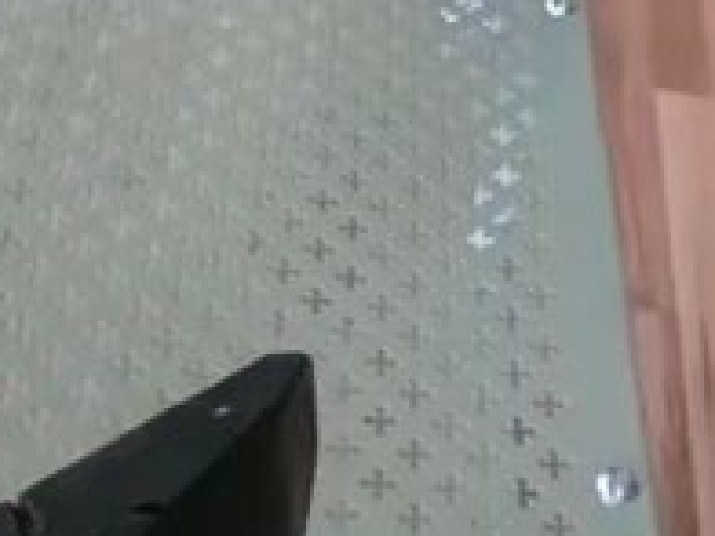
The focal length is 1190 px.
Between pixel x=589, y=534 and pixel x=523, y=264, which is nearer the lens? -> pixel x=589, y=534
Which one is more in the foreground, pixel x=206, y=300 or pixel x=414, y=23? -> pixel x=206, y=300
How far into the scene is pixel x=257, y=395, counting from the camera (cm)? -> 9.6 centimeters
Find the depth of pixel x=249, y=1. Report lengths in cm. -> 35.5 centimeters
What's the length of the vector from pixel x=414, y=23 to pixel x=249, y=1 (cm)? -> 4.9 centimeters
Pixel x=421, y=308 is how far from the camera (cm)? -> 29.3 centimeters
